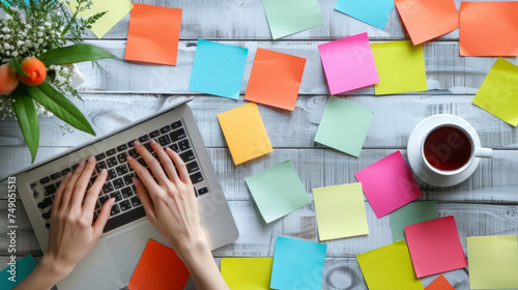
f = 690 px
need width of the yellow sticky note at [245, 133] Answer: 0.080 meters.
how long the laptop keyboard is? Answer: 0.233 meters.
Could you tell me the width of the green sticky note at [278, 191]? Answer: 0.087 meters.
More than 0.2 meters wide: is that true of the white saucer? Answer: No.
